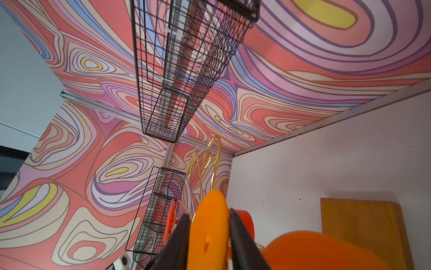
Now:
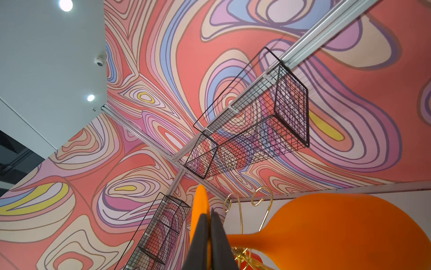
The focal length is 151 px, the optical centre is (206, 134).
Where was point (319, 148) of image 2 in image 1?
[316, 53]
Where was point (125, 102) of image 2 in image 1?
[77, 79]
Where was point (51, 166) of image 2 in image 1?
[31, 170]
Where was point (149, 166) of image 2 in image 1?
[136, 143]
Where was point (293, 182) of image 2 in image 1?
[293, 116]
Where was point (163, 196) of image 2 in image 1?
[158, 169]
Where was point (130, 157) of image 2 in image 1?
[112, 140]
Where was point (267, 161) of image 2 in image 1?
[255, 99]
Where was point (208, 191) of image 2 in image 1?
[207, 152]
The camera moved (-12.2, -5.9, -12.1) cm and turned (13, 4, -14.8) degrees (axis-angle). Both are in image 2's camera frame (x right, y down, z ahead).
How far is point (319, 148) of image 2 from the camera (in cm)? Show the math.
In image 1: (316, 53)
Lens distortion: small, but non-square pixels can throw off triangulation
Estimated depth ~ 46.2 cm
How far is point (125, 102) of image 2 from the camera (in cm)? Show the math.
In image 1: (77, 79)
Lens distortion: small
Corrected for the turn = (77, 79) rotated by (-13, -4, 14.8) degrees = (83, 82)
Disparity in x = 83 - 125 = -42 px
Pixels from centre = 83 - 206 = -123 px
Depth = (focal length * move right - pixels from centre * move ahead) / disparity = (151 * (-12.2) - (-123) * (-12.1)) / (-42) = (-1842.2 - 1488.3) / (-42) = -3330.5 / (-42) = 79.3 cm
